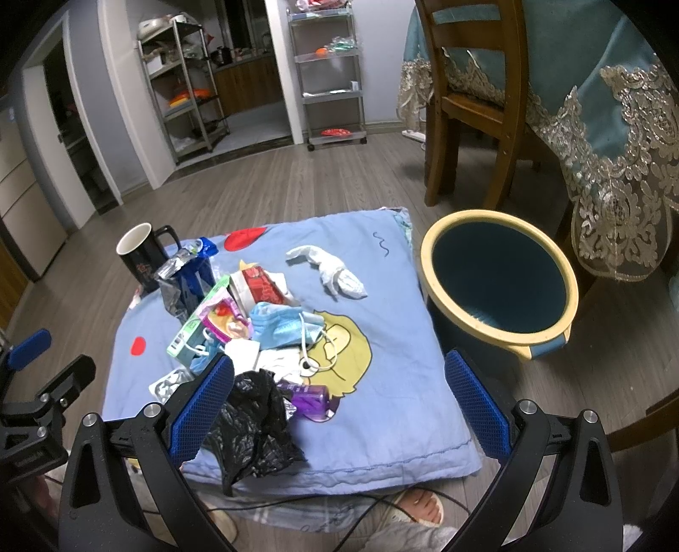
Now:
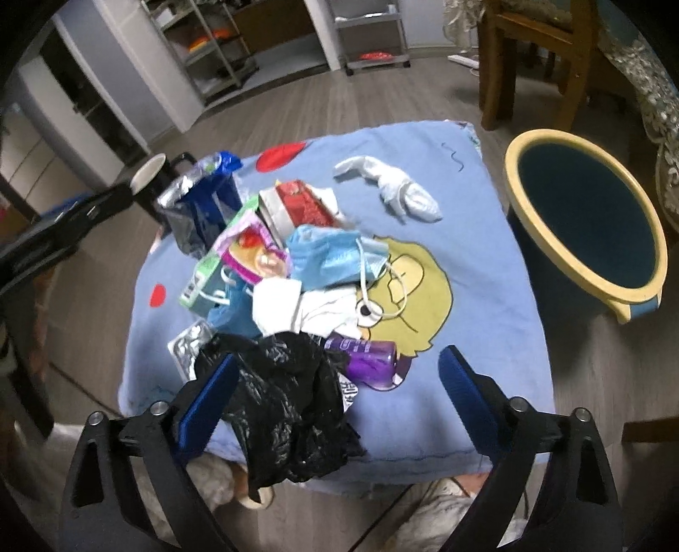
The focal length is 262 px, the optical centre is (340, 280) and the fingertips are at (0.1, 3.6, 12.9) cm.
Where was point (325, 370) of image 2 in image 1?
[275, 393]
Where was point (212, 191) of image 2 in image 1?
[196, 269]
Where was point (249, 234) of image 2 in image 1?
[222, 306]
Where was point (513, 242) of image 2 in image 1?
[423, 311]
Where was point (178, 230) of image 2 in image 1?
[167, 296]
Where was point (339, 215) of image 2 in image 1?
[288, 295]
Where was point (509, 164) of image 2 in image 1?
[424, 249]
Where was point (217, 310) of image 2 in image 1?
[198, 360]
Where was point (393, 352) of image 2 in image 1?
[325, 392]
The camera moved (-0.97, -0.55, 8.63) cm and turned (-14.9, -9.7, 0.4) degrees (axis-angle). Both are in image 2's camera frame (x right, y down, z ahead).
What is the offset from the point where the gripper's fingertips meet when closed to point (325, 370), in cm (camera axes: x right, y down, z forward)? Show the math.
Match in image 1: (275, 393)
Lens distortion: too large to triangulate
Depth by eye: about 11.4 cm
Right of the camera: about -0.7 cm
Down from the camera: about 4.1 cm
From the fingertips = (right, down, depth) - fingertips = (-0.7, 4.1, 11.4) - (0.1, 3.6, 12.9) = (-0.8, 0.5, -1.5) cm
Would the fingertips close on that exact spot? yes
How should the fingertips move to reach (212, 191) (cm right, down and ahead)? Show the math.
Match in image 1: (196, 269)
Lens distortion: too large to triangulate
Depth by eye: about 20.4 cm
Right of the camera: about -11.4 cm
Down from the camera: about -7.9 cm
From the fingertips = (right, down, depth) - fingertips = (-11.4, -7.9, 20.4) - (0.1, 3.6, 12.9) = (-11.5, -11.5, 7.5) cm
Would the fingertips close on that exact spot? no
